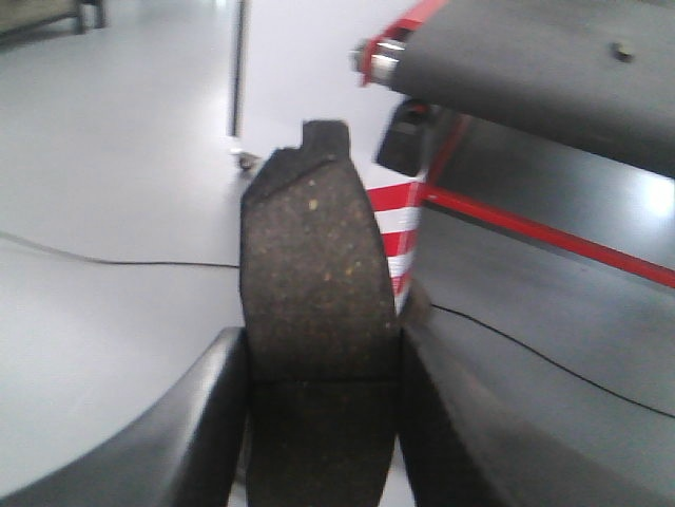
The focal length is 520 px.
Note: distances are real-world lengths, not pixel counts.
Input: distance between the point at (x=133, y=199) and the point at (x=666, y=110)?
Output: 157 centimeters
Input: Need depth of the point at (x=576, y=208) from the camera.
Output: 211 centimeters
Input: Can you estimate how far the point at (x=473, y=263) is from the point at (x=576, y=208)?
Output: 62 centimeters
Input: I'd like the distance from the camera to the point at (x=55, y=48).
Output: 271 centimeters
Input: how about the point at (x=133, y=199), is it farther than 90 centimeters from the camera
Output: yep
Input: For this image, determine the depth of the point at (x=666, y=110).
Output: 88 centimeters
